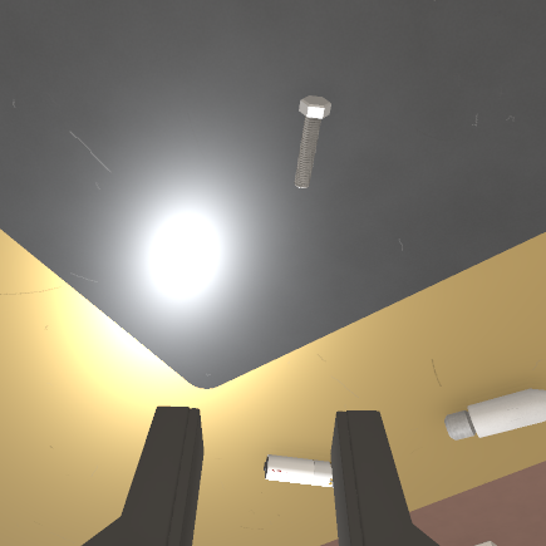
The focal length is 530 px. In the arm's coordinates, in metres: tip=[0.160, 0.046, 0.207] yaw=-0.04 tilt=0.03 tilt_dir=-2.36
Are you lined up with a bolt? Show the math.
Bolt: at (310, 136)
Where the gripper would land: (277, 177)
Offset right in the picture ≈ 0.011 m
Offset up in the picture ≈ 0.020 m
Picture right, in the arm's axes = (cos(yaw), sin(yaw)) = (cos(-0.04), sin(-0.04)) = (0.999, -0.040)
Picture up, in the arm's axes = (-sin(yaw), cos(yaw)) = (0.040, 0.999)
Move = offset right * picture right + offset up * picture up = 0.011 * (0.999, -0.040) + 0.020 * (0.040, 0.999) = (0.012, 0.020) m
New position = tip + move = (0.160, 0.046) + (0.012, 0.020) = (0.172, 0.066) m
Length of the move = sqrt(0.012^2 + 0.020^2) = 0.023 m
Lined up (within 0.02 m)? 0.023 >= 0.02, so no
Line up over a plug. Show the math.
Plug: at (501, 414)
Where the gripper would land: (277, 177)
Offset right in the picture ≈ 0.117 m
Offset up in the picture ≈ -0.126 m
Picture right, in the arm's axes = (cos(yaw), sin(yaw)) = (cos(-0.04), sin(-0.04)) = (0.999, -0.040)
Picture up, in the arm's axes = (-sin(yaw), cos(yaw)) = (0.040, 0.999)
Move = offset right * picture right + offset up * picture up = 0.117 * (0.999, -0.040) + (-0.126) * (0.040, 0.999) = (0.112, -0.131) m
New position = tip + move = (0.160, 0.046) + (0.112, -0.131) = (0.272, -0.085) m
Length of the move = sqrt(0.112^2 + (-0.131)^2) = 0.172 m
Lined up before the move (within 0.02 m)? 0.172 >= 0.02, so no
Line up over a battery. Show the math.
Battery: at (298, 471)
Where the gripper would land: (277, 177)
Offset right in the picture ≈ 0.017 m
Offset up in the picture ≈ -0.189 m
Picture right, in the arm's axes = (cos(yaw), sin(yaw)) = (cos(-0.04), sin(-0.04)) = (0.999, -0.040)
Picture up, in the arm's axes = (-sin(yaw), cos(yaw)) = (0.040, 0.999)
Move = offset right * picture right + offset up * picture up = 0.017 * (0.999, -0.040) + (-0.189) * (0.040, 0.999) = (0.009, -0.189) m
New position = tip + move = (0.160, 0.046) + (0.009, -0.189) = (0.169, -0.143) m
Length of the move = sqrt(0.009^2 + (-0.189)^2) = 0.189 m
Lined up before the move (within 0.02 m)? 0.189 >= 0.02, so no
